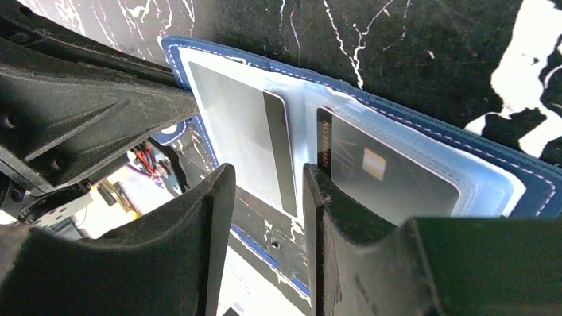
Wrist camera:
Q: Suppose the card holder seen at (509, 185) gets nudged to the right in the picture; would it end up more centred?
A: No
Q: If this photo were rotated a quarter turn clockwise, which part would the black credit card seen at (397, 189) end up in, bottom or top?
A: Bottom
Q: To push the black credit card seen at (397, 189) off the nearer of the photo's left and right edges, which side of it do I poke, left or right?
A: Left
